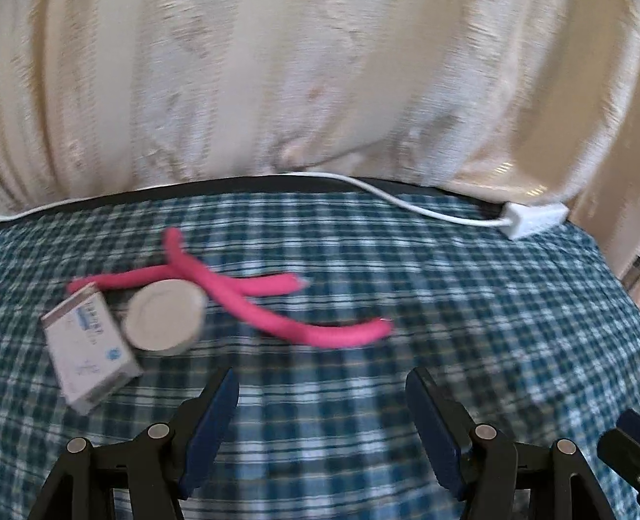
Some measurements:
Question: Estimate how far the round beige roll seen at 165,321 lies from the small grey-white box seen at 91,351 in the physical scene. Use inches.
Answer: 2.5 in

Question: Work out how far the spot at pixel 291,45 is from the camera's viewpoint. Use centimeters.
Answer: 27.4 cm

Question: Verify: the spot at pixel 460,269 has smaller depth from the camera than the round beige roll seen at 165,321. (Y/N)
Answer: N

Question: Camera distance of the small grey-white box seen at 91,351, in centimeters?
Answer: 16.6 cm

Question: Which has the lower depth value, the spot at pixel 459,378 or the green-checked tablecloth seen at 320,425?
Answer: the green-checked tablecloth seen at 320,425

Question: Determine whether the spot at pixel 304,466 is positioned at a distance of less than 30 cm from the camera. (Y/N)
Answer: Y

